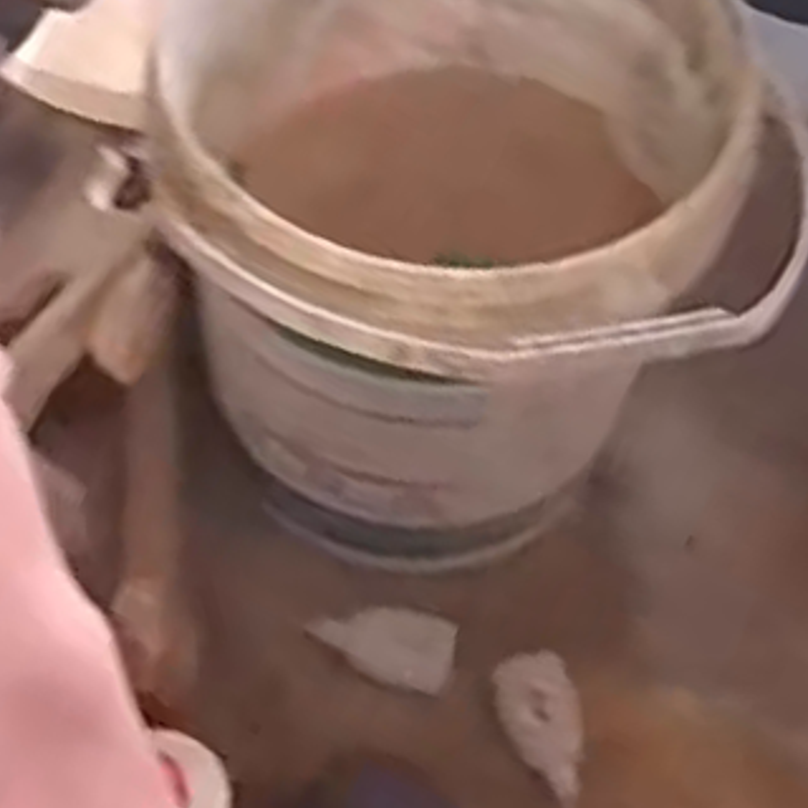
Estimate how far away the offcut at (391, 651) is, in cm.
87.4
